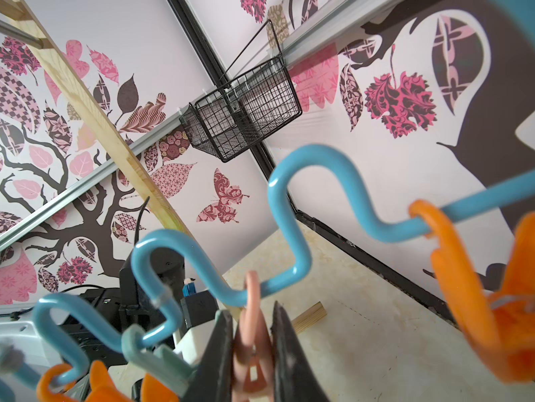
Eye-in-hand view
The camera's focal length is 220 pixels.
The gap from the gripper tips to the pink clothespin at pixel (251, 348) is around 2.5 cm.
